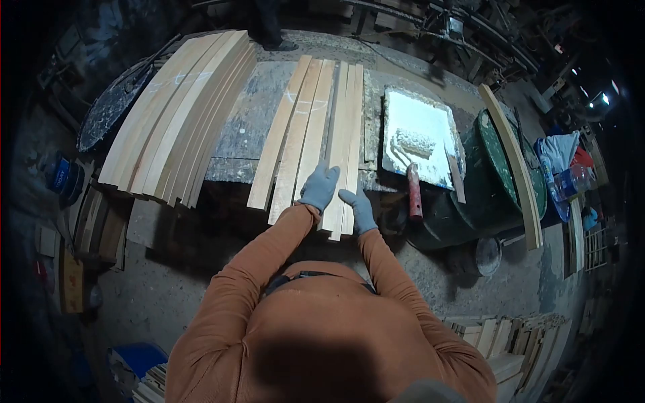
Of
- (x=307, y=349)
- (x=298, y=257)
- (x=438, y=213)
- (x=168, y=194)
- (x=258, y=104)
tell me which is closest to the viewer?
(x=307, y=349)

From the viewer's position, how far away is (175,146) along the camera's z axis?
346mm

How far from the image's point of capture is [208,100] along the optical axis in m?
0.431

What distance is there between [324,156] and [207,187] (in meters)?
0.818

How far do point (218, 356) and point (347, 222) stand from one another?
375mm

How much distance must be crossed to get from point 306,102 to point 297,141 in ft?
0.506

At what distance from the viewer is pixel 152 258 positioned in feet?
3.791

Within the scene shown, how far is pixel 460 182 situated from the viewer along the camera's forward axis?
0.518 metres

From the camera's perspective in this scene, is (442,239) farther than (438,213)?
Yes

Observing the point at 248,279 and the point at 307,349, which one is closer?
the point at 307,349

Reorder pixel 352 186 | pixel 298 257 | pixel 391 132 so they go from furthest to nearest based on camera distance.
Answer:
pixel 298 257 > pixel 391 132 > pixel 352 186

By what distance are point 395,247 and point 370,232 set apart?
1.038 metres

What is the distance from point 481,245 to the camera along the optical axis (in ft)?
3.408

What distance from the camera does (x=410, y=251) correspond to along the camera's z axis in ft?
4.572

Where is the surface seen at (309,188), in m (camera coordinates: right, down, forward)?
(-0.036, -0.029, 0.420)

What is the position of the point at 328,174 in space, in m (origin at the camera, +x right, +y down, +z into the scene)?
(0.003, -0.060, 0.439)

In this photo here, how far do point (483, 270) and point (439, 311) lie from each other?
0.527m

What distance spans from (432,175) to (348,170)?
9.81 inches

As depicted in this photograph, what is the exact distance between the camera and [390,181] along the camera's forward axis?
22.10 inches

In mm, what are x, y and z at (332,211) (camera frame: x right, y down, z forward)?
(12, 20, 444)

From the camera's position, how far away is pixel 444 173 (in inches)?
21.38

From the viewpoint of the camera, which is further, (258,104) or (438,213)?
(438,213)

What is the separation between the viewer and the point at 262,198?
474 mm
